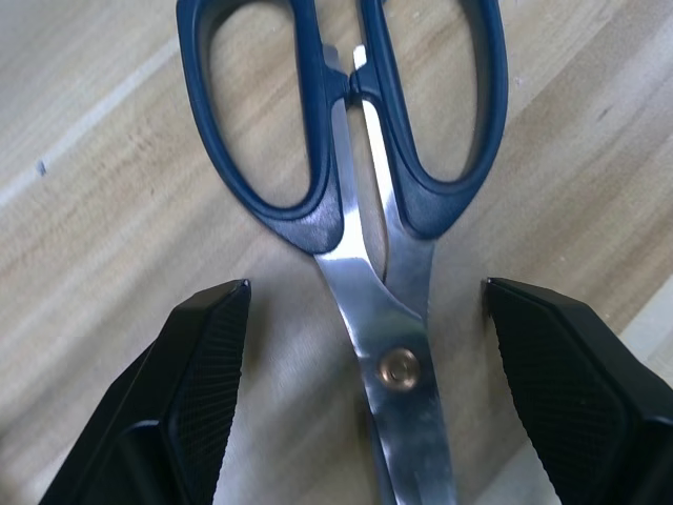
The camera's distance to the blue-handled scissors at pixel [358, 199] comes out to 4.2 inches.
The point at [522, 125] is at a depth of 4.3 inches.
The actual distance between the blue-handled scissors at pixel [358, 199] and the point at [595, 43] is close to 3.2 inches.
